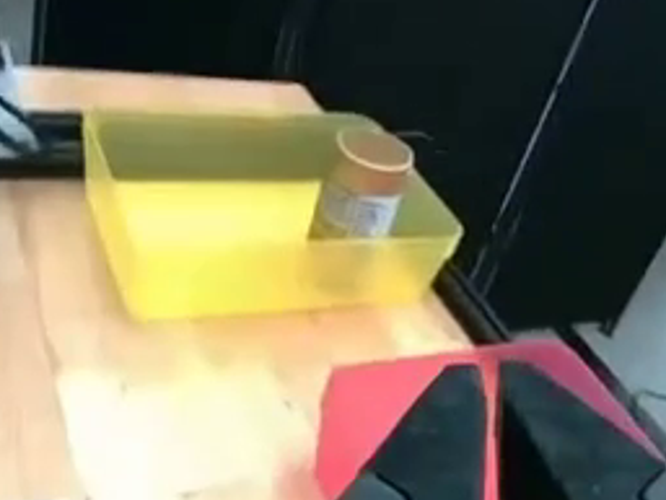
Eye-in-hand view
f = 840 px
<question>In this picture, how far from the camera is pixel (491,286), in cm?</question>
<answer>191.5</answer>
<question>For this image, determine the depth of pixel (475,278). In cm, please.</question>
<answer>187.5</answer>
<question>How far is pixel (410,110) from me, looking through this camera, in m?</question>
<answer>1.547</answer>
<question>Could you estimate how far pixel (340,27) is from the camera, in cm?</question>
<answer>140.8</answer>
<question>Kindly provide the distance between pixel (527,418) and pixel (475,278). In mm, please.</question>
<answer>1817</answer>
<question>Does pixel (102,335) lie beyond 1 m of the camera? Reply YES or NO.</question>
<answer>NO.</answer>
